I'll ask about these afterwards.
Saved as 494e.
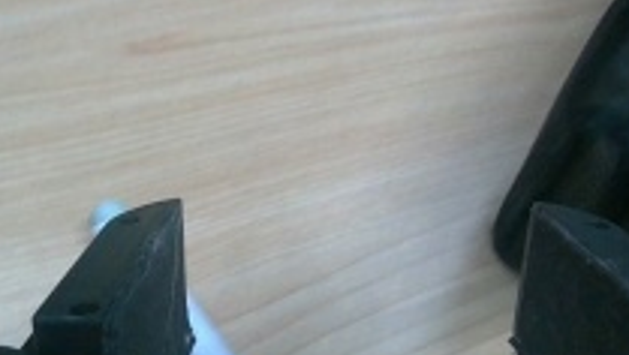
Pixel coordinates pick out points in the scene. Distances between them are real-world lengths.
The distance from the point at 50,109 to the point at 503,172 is 14.5 cm.
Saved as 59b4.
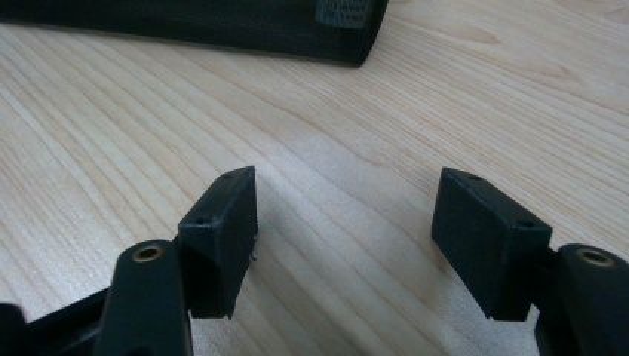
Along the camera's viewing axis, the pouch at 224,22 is 13.9 cm out.
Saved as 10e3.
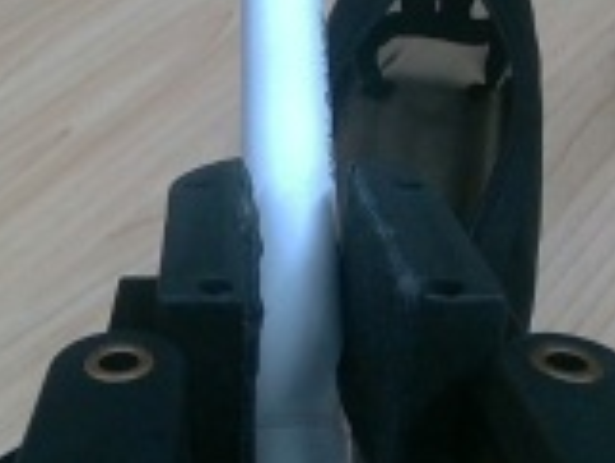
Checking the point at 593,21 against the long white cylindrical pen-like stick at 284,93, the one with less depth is the long white cylindrical pen-like stick at 284,93.
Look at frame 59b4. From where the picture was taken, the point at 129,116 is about 13.2 cm away.
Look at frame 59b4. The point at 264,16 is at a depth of 13.3 cm.
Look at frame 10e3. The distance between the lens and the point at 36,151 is 33.1 cm.
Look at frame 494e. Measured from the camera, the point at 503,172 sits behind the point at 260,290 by 3.6 cm.
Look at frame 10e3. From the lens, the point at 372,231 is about 9.1 cm away.
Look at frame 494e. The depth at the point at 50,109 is 20.4 cm.
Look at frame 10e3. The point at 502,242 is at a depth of 21.5 cm.
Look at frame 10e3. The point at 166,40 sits 37.2 cm from the camera.
